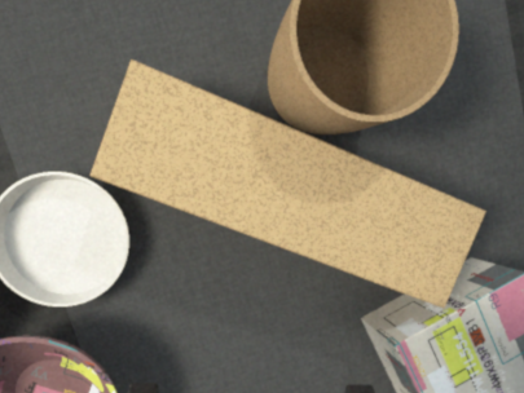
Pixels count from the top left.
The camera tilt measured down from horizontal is 81°.
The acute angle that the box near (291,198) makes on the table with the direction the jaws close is 20°.
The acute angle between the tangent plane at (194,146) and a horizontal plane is 0°.
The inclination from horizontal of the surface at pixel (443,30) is 90°.
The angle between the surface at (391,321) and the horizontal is 90°.
